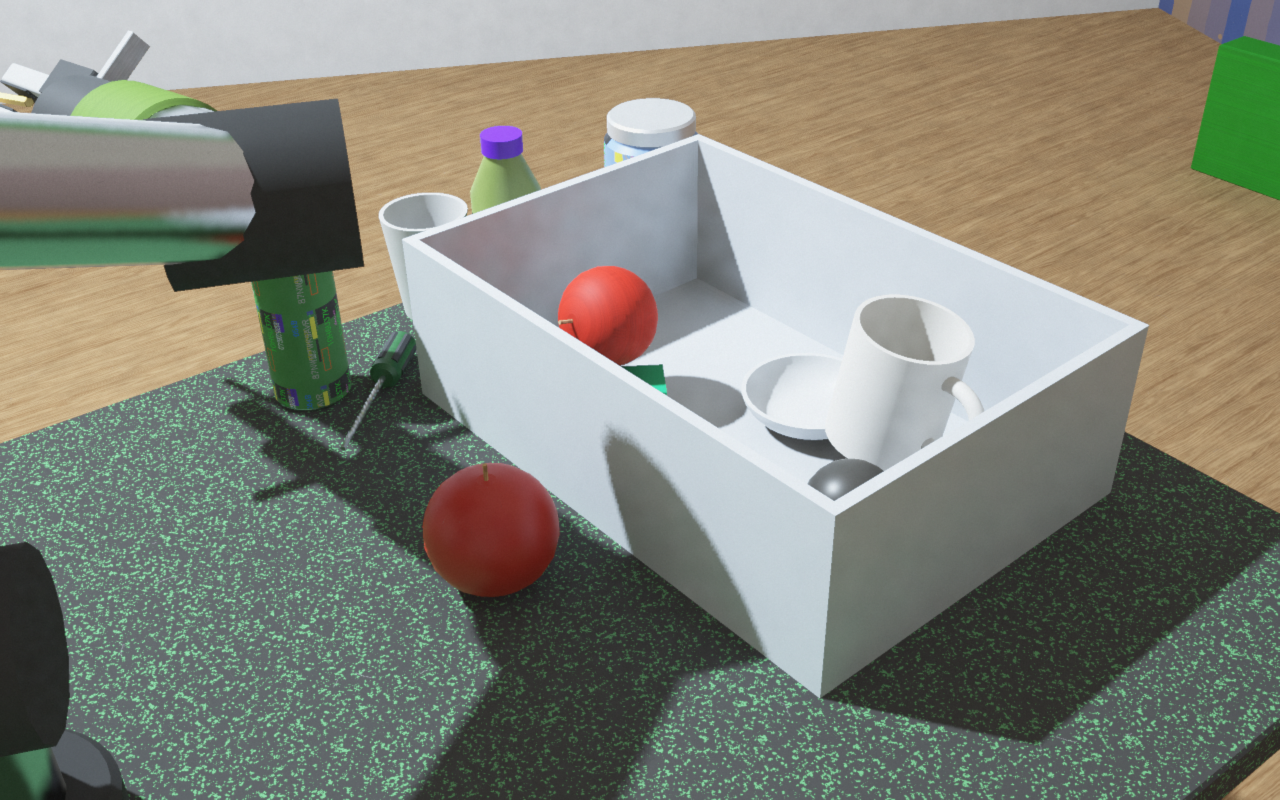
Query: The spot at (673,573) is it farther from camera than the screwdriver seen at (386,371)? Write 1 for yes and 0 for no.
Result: 0
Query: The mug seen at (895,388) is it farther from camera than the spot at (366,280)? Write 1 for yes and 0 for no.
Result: 0
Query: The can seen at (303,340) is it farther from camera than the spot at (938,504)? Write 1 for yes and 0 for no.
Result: 1
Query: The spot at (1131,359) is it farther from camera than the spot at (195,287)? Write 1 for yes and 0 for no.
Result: 1
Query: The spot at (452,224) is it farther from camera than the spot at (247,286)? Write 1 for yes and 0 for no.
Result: 0
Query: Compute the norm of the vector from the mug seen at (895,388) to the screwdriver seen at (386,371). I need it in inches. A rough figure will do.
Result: About 14 in.
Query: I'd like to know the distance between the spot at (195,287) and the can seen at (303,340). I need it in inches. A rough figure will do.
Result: About 9 in.
